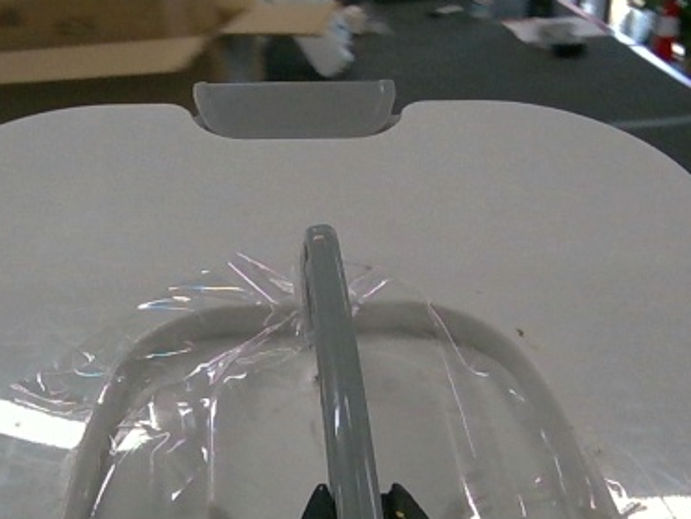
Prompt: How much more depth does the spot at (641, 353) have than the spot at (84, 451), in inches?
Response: Just about 1.1 inches.

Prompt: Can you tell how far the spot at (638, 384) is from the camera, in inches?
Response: 6.1 inches.

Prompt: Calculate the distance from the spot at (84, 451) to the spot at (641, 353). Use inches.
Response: About 4.6 inches.

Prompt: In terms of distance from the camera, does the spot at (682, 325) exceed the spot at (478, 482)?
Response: Yes

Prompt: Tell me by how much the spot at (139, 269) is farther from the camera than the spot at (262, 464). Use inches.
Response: The spot at (139, 269) sits 1.5 inches further back.

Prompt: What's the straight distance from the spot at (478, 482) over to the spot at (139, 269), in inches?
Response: It's about 3.6 inches.

